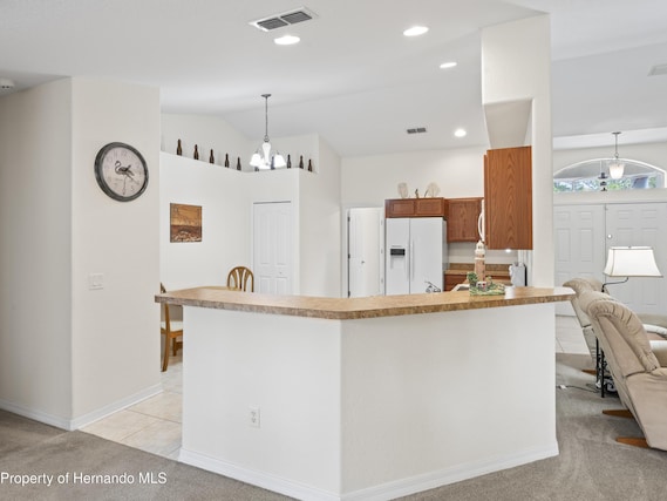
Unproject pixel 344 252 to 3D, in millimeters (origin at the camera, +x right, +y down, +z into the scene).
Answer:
(172, 39, 7491)

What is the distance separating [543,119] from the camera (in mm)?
3041

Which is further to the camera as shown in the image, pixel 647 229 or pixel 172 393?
pixel 647 229

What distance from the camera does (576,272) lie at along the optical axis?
7.43 meters

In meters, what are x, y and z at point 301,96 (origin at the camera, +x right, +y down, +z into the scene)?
(-0.34, -1.66, 4.85)

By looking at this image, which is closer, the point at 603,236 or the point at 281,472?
the point at 281,472

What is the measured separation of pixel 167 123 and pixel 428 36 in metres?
3.48

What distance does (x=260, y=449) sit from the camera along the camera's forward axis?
2425 millimetres

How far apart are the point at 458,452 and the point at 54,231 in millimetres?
3139

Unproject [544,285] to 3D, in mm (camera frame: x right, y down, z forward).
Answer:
(1398, 233, 3004)

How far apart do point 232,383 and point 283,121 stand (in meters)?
4.62

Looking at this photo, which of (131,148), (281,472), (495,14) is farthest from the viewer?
(131,148)

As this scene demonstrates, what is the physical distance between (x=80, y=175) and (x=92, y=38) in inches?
39.7

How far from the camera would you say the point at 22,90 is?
351 cm

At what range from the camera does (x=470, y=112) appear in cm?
584

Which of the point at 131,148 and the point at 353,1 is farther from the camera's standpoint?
the point at 131,148

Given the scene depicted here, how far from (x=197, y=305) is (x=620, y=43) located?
372cm

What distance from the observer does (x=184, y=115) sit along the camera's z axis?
5.68m

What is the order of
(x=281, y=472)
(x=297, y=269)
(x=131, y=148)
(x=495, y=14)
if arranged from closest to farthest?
(x=281, y=472), (x=495, y=14), (x=131, y=148), (x=297, y=269)

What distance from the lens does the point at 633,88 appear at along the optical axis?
15.5 feet

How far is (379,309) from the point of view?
2.14 m

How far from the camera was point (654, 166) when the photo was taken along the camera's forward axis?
6911 mm

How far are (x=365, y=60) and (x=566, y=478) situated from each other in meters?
3.20
